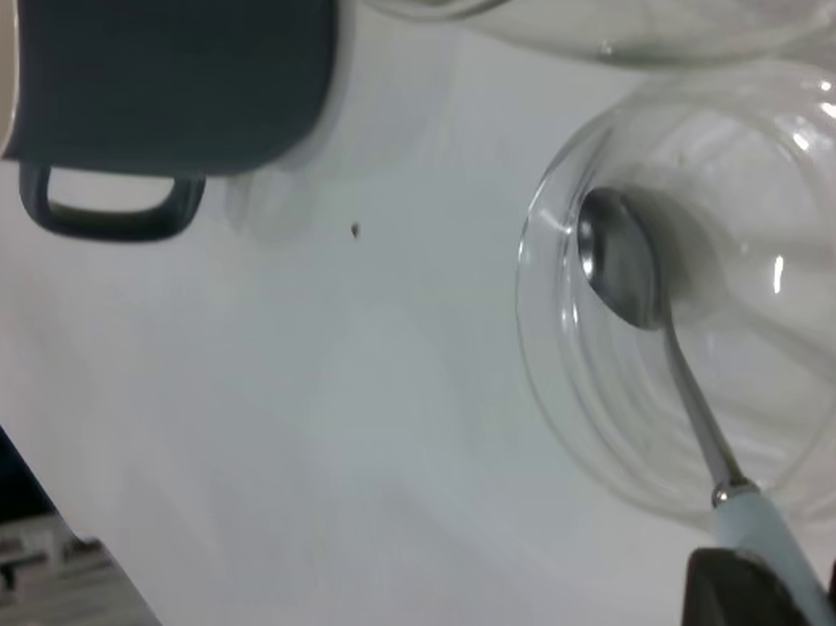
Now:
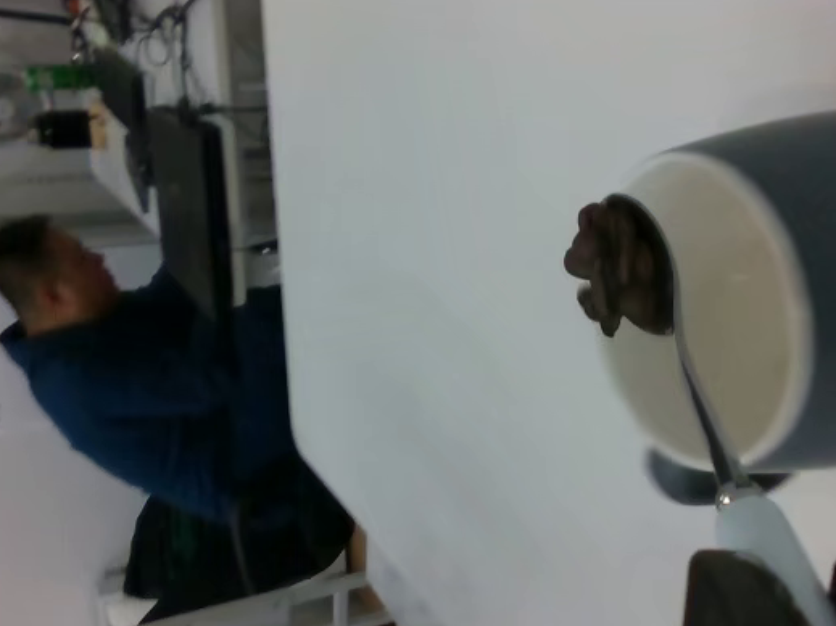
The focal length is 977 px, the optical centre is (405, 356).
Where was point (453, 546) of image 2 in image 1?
[41, 395]
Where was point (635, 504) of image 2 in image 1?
[137, 304]
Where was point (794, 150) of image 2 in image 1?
out of view
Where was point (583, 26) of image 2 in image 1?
out of view
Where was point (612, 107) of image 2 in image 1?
out of view
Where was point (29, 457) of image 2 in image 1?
out of view
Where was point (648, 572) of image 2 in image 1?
[149, 368]
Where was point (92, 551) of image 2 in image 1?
out of view
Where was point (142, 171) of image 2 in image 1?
out of view
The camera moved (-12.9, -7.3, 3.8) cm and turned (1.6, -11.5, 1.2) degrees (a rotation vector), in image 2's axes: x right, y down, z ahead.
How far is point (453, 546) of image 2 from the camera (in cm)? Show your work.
Match in image 1: (41, 395)
Lens distortion: small
Without the rotation = (41, 395) rotated by (-1.6, 11.5, -1.2) degrees = (252, 425)
Shift in x = 252 - 453 = -201 px
Pixels from centre = 252 - 405 = -153 px
Depth = (focal length * move right - pixels from centre * move ahead) / shift = (977 * (-12.9) - (-153) * 3.8) / (-201) = (-12603.3 - (-581.4)) / (-201) = -12021.9 / (-201) = 59.8 cm
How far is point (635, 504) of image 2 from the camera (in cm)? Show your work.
Match in image 1: (137, 304)
Lens distortion: small
Without the rotation = (137, 304) rotated by (-1.6, 11.5, -1.2) degrees = (339, 336)
Shift in x = 339 - 635 = -296 px
Pixels from centre = 339 - 405 = -66 px
Depth = (focal length * move right - pixels from centre * move ahead) / shift = (977 * (-12.9) - (-66) * 3.8) / (-296) = (-12603.3 - (-250.8)) / (-296) = -12352.5 / (-296) = 41.7 cm
